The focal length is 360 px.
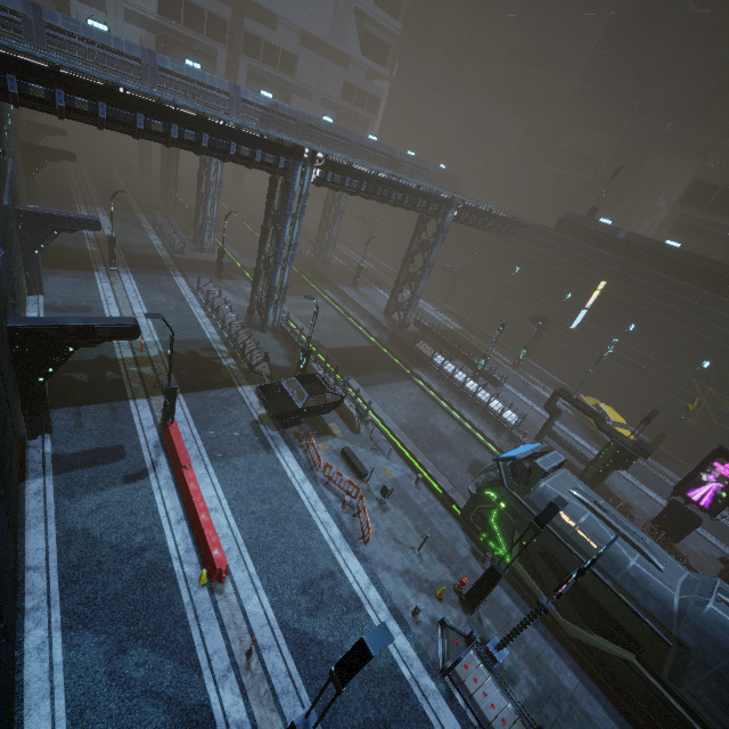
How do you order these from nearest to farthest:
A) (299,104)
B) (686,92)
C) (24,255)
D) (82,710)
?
1. (82,710)
2. (24,255)
3. (686,92)
4. (299,104)

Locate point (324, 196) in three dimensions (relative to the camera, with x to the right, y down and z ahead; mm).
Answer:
(-6712, -27887, 60500)

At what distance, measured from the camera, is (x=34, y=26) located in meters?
21.7

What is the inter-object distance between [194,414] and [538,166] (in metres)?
55.1

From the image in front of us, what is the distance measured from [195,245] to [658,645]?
4141 cm

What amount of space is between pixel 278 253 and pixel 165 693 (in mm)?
20554

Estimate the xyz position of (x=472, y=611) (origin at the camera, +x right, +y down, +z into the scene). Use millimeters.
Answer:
(3901, 8938, 13211)

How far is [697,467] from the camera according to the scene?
18.8 metres

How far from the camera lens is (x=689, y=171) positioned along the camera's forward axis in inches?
1983

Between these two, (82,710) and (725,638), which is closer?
(82,710)

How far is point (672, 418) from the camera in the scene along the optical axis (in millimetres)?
29781

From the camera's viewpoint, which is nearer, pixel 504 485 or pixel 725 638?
pixel 504 485

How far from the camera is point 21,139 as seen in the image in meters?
32.4

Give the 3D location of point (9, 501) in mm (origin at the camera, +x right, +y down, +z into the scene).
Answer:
(-8723, 3374, 8961)

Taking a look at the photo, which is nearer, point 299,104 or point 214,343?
point 214,343

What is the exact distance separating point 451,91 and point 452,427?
5662 centimetres

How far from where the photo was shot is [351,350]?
30188mm

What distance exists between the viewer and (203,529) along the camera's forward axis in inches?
478

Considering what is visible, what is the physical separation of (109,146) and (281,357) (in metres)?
67.4

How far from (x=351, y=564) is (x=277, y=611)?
3072 mm

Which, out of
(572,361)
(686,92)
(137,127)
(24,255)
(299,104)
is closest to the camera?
(137,127)

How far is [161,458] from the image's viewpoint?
584 inches

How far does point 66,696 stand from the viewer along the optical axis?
28.3ft
